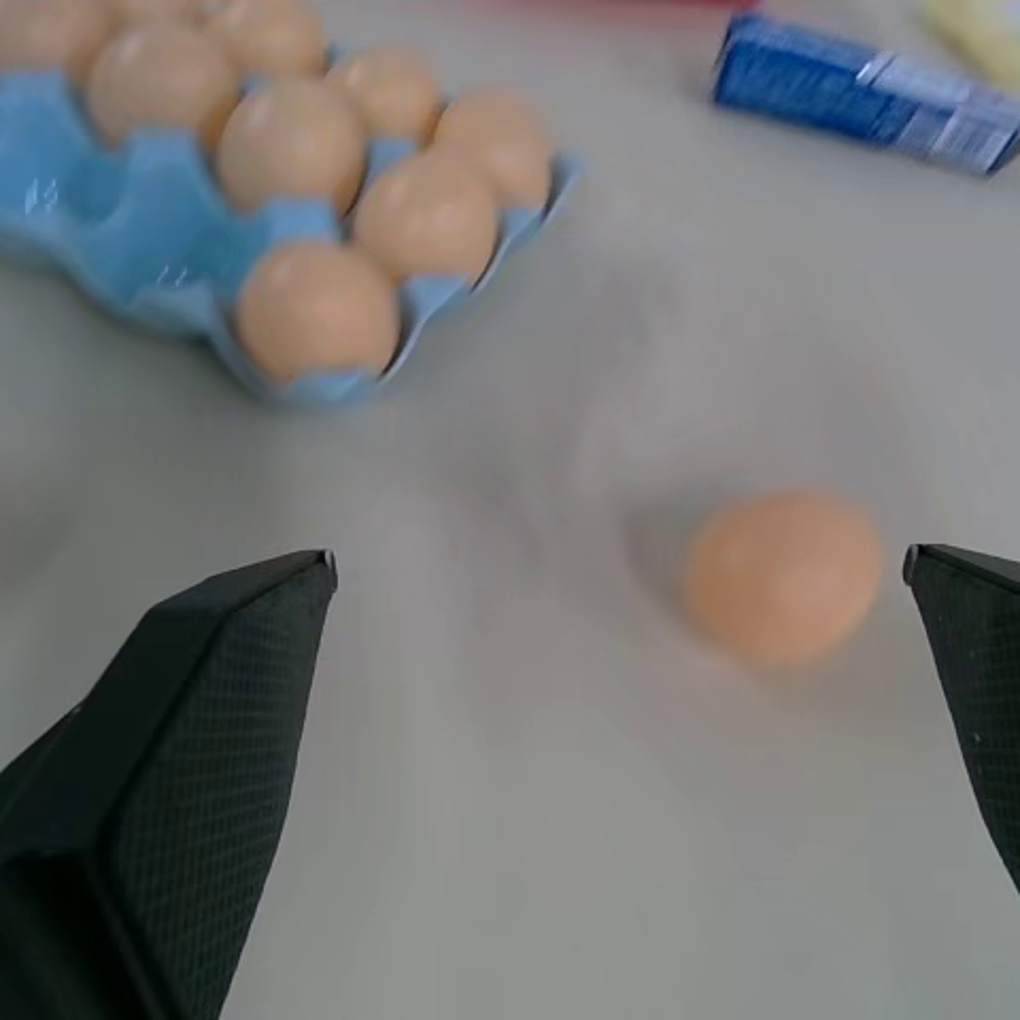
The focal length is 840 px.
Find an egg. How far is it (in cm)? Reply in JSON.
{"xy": [313, 302], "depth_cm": 21.8}
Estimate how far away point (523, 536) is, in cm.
22.6
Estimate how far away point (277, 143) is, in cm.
26.2
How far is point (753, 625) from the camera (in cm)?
19.6
